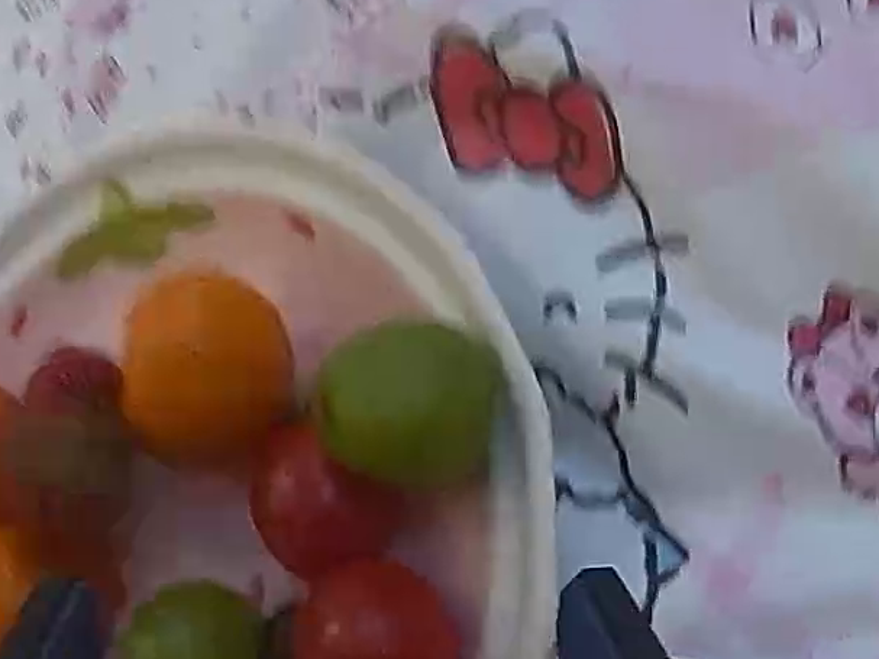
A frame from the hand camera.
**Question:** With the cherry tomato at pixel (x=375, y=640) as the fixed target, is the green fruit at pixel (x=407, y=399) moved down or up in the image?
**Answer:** down

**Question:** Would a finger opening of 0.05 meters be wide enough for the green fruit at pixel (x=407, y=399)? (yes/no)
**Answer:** yes

